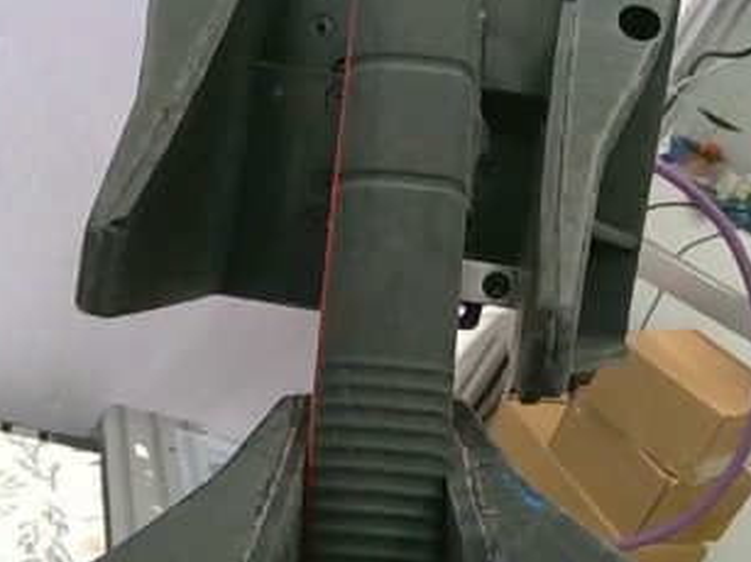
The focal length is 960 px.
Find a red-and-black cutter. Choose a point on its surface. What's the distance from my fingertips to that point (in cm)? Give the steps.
Where the fingertips would meet: at (375, 415), depth ≈ 14.9 cm
Red-and-black cutter: at (399, 196), depth ≈ 12.1 cm
Ahead = object depth − fingertip depth = 12.1 − 14.9 = -2.8 cm
Right of the fingertips ≈ 0.3 cm
Down from the fingertips ≈ -3.1 cm
Distance = √(ahead² + right² + down²) = √((-2.8)² + 0.3² + (-3.1)²) = 4.2 cm
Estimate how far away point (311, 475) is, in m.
0.11
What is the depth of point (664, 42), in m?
0.18
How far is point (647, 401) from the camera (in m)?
0.69
